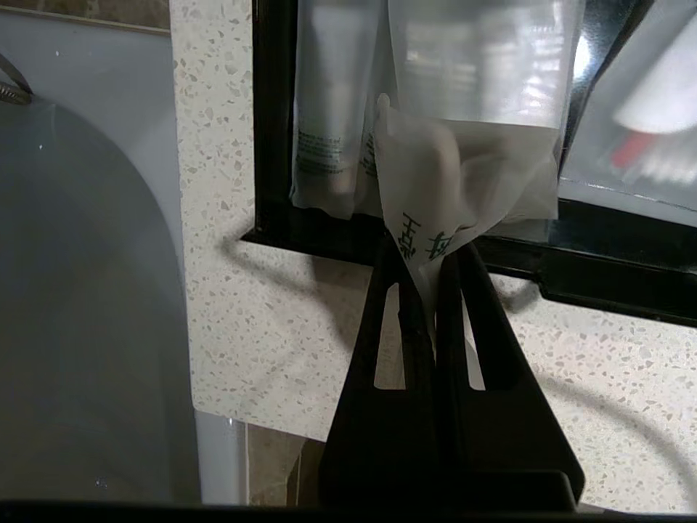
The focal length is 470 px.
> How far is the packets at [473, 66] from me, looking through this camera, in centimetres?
18.0 centimetres
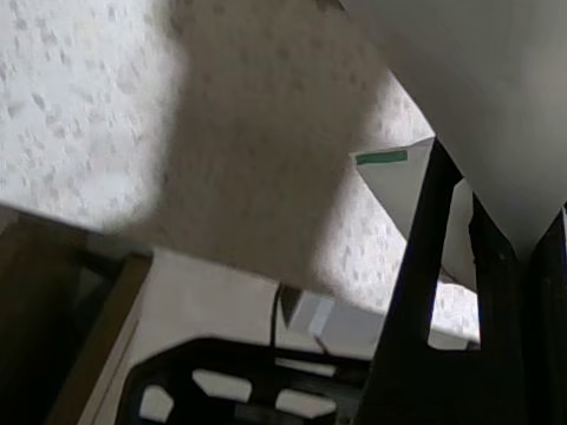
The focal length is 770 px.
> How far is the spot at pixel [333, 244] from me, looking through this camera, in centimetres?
29.8 centimetres
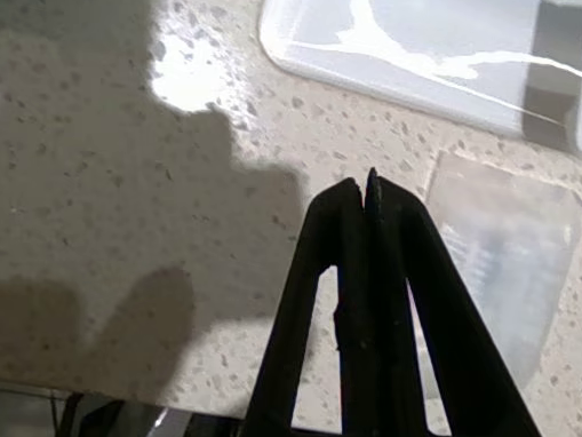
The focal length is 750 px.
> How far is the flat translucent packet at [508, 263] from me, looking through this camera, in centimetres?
29.0 centimetres
